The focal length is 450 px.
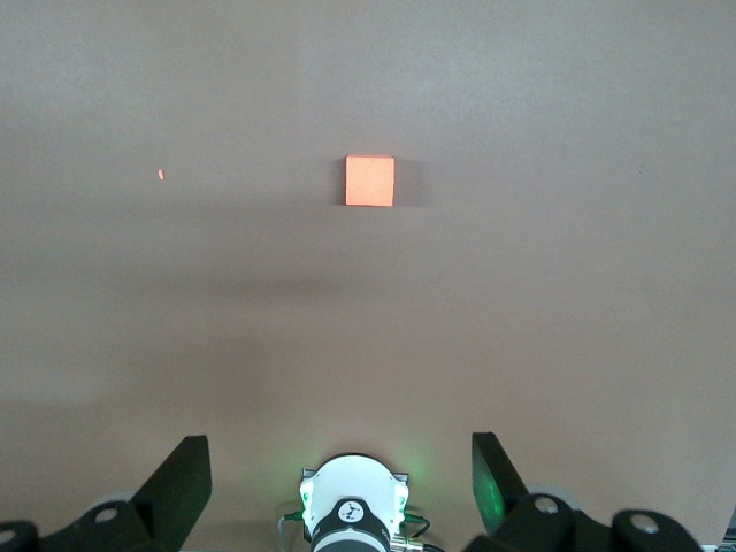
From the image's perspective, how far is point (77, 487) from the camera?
80.6 cm

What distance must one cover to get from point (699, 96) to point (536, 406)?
49.9cm

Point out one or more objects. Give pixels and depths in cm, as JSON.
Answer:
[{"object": "orange block", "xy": [370, 179], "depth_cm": 57.2}]

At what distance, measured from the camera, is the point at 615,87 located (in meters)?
0.576

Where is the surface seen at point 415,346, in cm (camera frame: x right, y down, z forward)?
(7.0, 10.8, 69.9)

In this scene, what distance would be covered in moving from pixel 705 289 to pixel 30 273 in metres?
1.023

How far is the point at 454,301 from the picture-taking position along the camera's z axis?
2.213 feet

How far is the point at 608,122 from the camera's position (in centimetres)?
58.9

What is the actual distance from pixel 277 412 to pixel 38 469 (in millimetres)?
464

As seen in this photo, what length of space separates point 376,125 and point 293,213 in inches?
6.61

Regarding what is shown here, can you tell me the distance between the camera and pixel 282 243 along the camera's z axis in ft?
2.144

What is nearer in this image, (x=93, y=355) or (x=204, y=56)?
(x=204, y=56)

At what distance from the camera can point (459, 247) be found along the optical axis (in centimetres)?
64.8

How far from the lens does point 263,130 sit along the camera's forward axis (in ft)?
1.984

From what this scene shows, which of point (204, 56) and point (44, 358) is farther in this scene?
point (44, 358)

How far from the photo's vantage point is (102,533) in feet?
0.317

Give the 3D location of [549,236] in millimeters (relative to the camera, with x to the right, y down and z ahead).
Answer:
(257, -60, 639)

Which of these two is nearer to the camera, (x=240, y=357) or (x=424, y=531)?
(x=240, y=357)
